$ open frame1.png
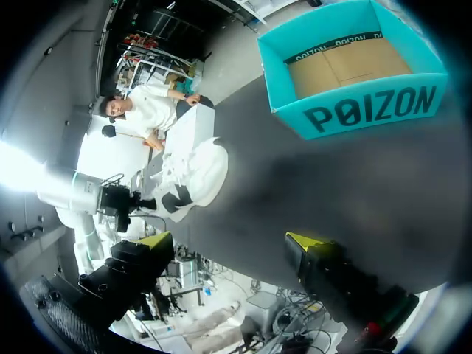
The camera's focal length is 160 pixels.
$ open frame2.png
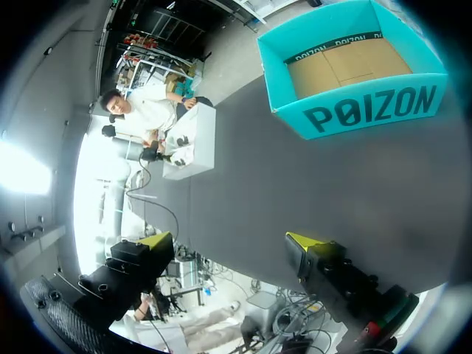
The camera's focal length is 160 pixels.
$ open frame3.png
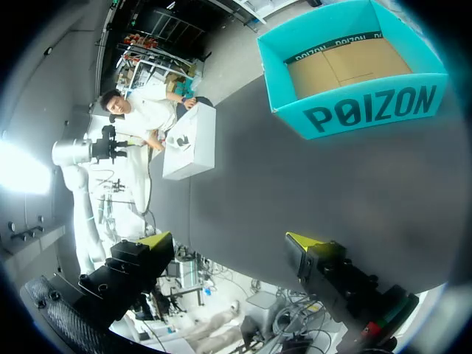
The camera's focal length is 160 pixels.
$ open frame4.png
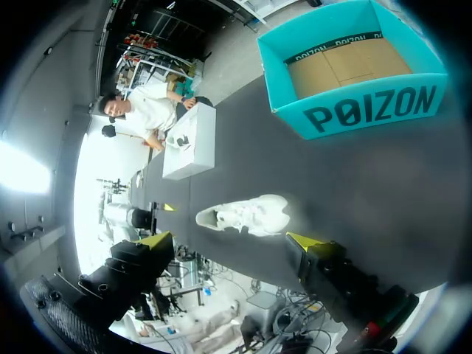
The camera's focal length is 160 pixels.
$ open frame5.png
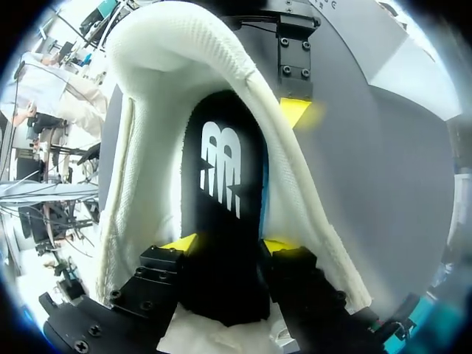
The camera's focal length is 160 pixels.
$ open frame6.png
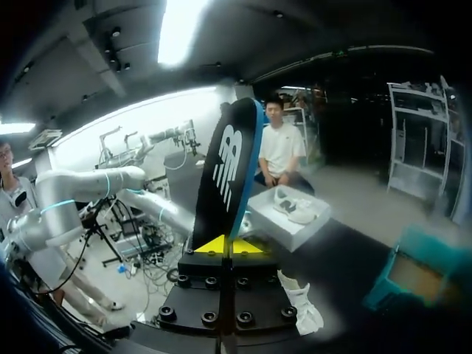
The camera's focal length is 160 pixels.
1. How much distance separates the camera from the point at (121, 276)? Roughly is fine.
1.3 metres
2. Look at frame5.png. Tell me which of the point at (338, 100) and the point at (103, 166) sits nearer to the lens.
the point at (338, 100)
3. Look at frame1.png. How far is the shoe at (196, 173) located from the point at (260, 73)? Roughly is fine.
1.8 metres
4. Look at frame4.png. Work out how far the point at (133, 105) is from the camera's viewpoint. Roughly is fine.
1.1 metres
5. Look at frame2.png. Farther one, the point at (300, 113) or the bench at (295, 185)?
the bench at (295, 185)
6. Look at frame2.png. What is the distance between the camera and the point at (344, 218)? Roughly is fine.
0.3 metres
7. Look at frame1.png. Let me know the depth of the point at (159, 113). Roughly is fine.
1.3 metres
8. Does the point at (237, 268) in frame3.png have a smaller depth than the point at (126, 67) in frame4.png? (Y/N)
Y
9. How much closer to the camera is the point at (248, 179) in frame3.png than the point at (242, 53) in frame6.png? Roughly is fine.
2.8 metres
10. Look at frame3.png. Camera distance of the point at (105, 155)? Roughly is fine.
0.5 metres
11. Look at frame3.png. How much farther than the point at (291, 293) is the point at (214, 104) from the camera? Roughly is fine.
1.3 metres
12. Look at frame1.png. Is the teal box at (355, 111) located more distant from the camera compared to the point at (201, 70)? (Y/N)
N
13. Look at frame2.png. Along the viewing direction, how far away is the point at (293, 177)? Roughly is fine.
0.4 metres
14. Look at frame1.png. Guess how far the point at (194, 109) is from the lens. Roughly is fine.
0.7 metres
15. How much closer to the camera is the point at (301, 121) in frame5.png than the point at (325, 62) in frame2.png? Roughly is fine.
0.2 metres
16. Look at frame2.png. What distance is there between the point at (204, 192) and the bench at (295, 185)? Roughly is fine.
0.4 metres
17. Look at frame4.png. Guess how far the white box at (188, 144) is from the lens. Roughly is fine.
0.8 metres
